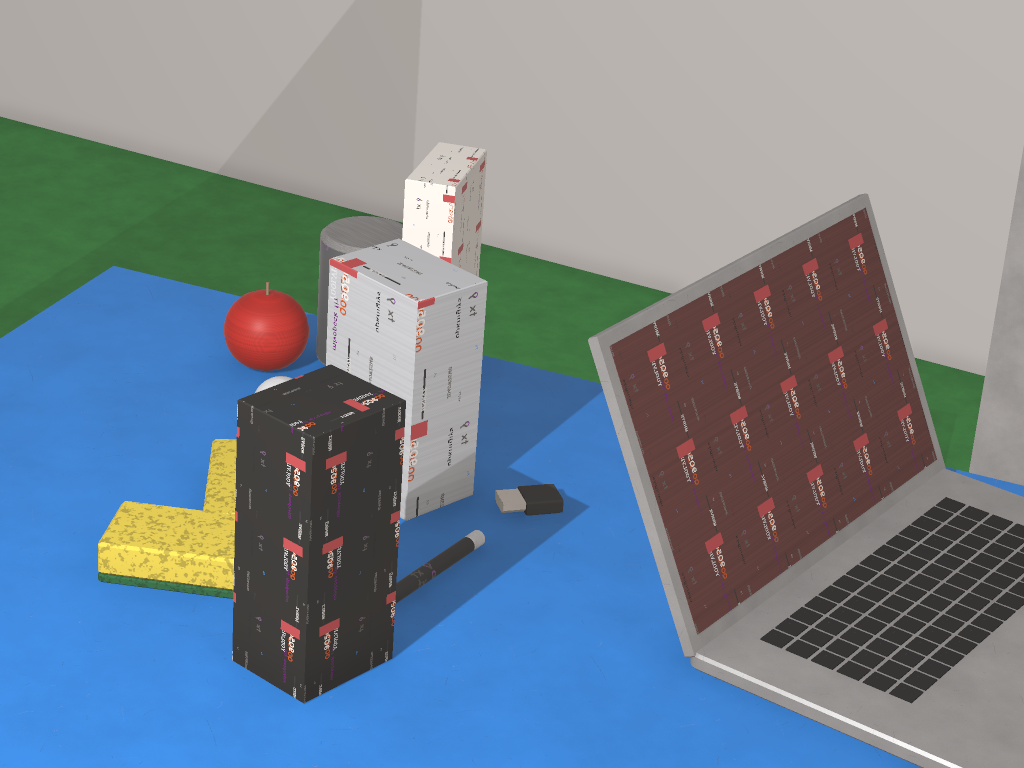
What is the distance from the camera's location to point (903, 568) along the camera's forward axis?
1.682 metres

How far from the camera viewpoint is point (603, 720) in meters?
1.511

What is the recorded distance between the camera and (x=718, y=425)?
1.615m

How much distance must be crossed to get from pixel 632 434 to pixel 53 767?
412 millimetres

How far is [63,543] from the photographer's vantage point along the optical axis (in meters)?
1.662

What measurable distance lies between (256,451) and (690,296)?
0.323 metres

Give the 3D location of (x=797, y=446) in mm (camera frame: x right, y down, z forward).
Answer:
(197, 43, 1682)

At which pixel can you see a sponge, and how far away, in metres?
(169, 549), 1.605 metres

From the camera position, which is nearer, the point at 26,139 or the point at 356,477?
the point at 356,477

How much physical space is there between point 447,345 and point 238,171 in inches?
122.91

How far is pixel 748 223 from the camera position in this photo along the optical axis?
426.5 cm

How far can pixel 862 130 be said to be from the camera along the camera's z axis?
4101 mm

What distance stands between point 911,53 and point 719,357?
2.498m

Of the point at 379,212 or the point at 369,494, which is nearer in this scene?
the point at 369,494

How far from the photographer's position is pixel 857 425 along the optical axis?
1.742 m

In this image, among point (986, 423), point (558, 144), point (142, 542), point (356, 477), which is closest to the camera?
point (356, 477)

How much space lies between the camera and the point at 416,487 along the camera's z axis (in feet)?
5.627

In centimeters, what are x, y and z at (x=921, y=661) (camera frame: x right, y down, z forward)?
(26.5, 17.9, 157.6)
